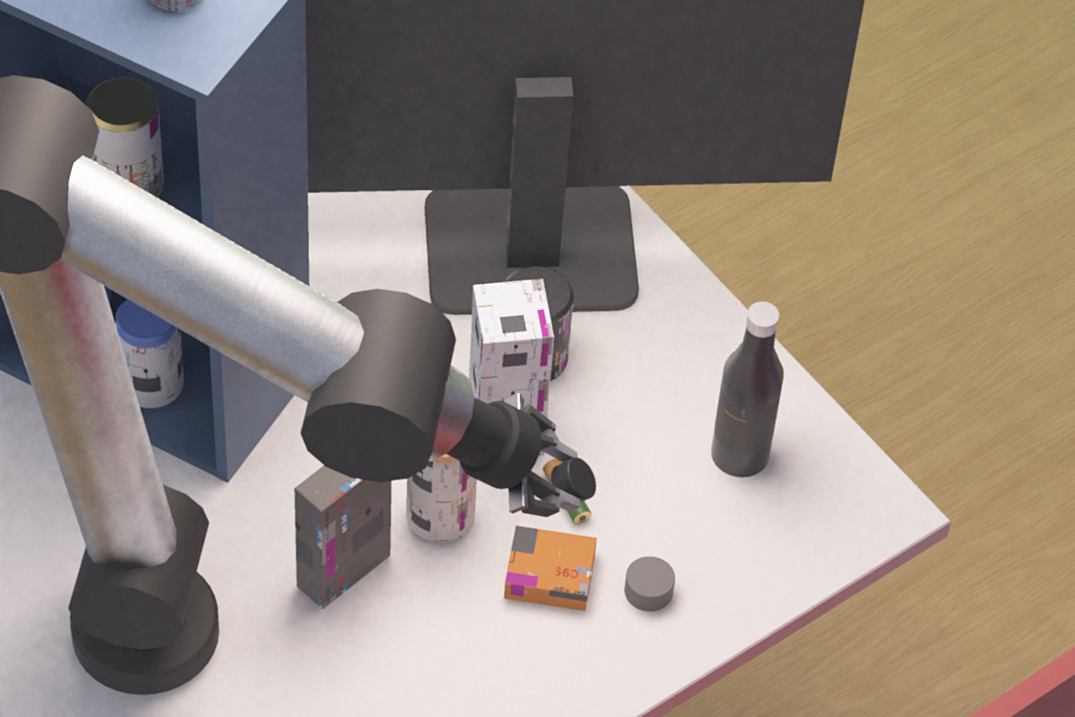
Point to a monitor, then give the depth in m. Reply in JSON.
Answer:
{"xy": [567, 119], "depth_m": 3.216}

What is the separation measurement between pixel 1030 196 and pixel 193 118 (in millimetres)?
1927

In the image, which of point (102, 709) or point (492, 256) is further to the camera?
point (492, 256)

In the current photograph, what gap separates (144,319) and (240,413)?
0.134 meters

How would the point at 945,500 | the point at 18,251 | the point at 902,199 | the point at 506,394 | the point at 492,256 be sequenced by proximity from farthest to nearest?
1. the point at 902,199
2. the point at 945,500
3. the point at 492,256
4. the point at 506,394
5. the point at 18,251

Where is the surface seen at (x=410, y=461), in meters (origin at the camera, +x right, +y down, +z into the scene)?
(-0.103, 0.083, 2.622)

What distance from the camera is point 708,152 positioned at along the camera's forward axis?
130.40 inches

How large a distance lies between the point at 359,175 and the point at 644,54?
0.330 meters

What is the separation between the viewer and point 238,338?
259.3 centimetres

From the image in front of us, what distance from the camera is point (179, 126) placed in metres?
3.115

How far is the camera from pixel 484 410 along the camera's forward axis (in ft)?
8.857

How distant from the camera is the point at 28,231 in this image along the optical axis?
2.550 m

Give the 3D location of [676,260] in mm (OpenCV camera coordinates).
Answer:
(147, -104, 3429)

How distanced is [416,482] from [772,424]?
364mm

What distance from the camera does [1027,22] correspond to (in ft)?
16.141

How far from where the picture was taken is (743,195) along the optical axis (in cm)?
468.7

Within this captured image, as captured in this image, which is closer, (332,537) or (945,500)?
(332,537)

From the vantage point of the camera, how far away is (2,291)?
267.4 centimetres
